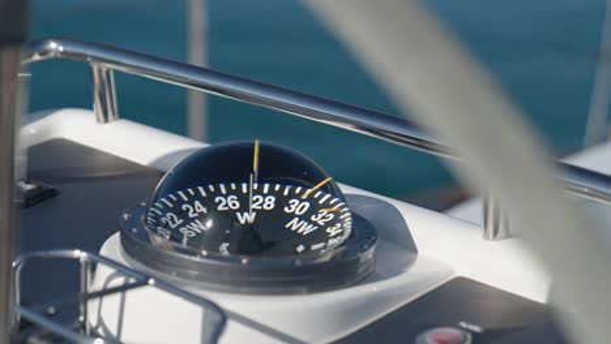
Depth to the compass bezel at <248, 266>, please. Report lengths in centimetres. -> 127.1 centimetres.
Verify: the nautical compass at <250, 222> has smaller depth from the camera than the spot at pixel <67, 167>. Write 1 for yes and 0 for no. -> 1
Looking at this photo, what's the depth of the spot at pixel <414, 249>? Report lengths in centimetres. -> 142.5 centimetres.
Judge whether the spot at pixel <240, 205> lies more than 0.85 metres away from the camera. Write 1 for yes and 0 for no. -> 1
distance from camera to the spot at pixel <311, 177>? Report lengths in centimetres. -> 138.3 centimetres.
